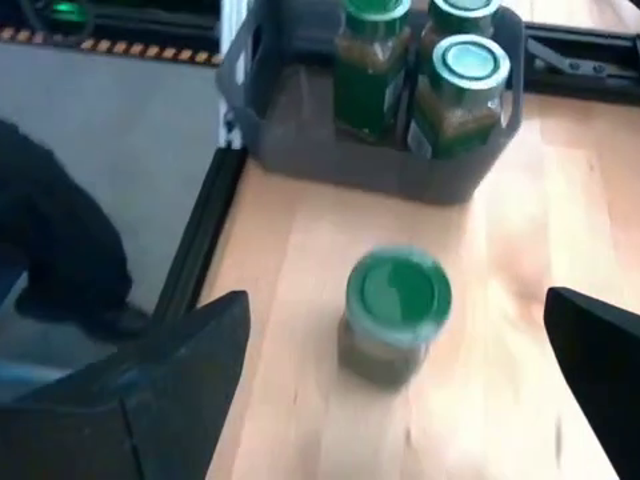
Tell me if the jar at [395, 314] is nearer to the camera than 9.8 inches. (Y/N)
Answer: Y
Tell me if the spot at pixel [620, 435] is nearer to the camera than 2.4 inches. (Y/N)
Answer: N
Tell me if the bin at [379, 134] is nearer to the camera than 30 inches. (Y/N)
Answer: Y
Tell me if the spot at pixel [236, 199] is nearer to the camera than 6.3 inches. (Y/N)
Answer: N
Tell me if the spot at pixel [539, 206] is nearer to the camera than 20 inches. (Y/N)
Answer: Y
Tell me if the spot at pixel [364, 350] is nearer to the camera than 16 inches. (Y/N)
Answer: Y
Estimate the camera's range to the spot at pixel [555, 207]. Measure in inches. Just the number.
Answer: 12.4
